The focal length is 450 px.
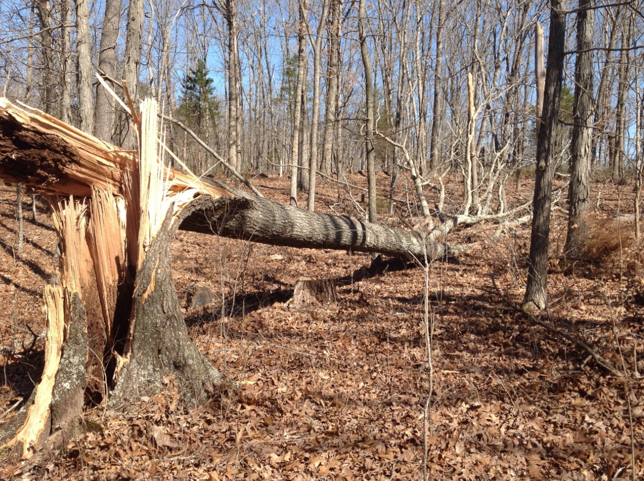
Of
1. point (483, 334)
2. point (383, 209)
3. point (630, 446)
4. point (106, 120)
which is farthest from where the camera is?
point (383, 209)

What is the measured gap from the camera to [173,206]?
4488mm

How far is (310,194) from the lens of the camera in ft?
38.3

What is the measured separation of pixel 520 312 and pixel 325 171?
50.7ft

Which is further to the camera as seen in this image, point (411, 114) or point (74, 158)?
point (411, 114)

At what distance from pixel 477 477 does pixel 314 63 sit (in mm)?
10348

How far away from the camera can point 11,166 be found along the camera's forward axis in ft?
12.7

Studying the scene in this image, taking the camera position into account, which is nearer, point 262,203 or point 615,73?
point 262,203

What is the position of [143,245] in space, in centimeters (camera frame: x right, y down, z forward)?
(-167, 5, 421)

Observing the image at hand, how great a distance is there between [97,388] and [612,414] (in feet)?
15.7

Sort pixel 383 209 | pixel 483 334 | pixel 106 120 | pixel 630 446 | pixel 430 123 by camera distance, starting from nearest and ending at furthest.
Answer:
pixel 630 446
pixel 483 334
pixel 106 120
pixel 383 209
pixel 430 123

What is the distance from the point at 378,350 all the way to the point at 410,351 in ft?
1.31

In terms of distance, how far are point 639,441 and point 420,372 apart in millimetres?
2013

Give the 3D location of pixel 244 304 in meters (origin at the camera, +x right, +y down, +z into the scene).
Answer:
(-1.28, 1.07, 7.43)

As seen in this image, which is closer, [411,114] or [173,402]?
[173,402]

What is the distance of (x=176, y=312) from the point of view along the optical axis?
4333 millimetres

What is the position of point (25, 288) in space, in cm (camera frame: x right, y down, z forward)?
(-643, 105, 980)

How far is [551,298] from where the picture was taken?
624 centimetres

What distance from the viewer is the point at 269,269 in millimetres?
9592

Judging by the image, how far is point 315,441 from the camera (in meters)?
3.87

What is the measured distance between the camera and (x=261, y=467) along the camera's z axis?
11.7 feet

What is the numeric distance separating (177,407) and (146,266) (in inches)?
52.7

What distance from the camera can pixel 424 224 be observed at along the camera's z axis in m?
9.32
